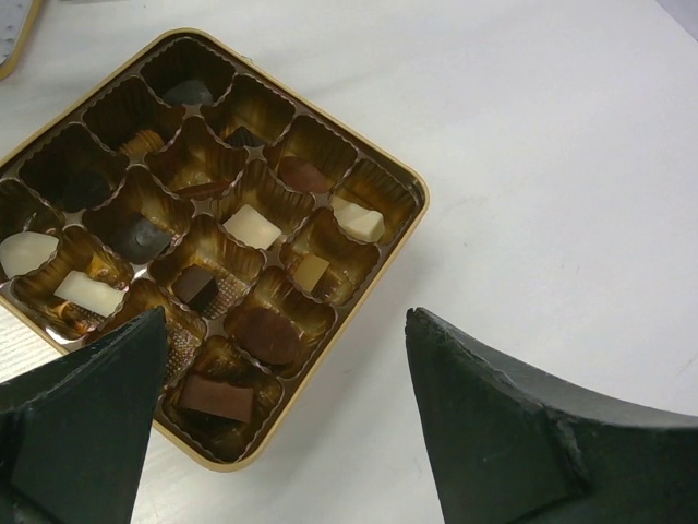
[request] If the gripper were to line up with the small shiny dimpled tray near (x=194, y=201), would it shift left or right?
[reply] left
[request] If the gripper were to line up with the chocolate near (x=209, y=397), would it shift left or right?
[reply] left
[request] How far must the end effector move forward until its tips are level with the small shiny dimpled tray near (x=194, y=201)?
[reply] 8.6 cm
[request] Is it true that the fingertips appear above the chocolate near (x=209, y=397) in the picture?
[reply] yes
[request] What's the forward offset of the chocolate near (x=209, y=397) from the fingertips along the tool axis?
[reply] 0.6 cm
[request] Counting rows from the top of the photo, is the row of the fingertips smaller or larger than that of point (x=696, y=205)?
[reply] larger
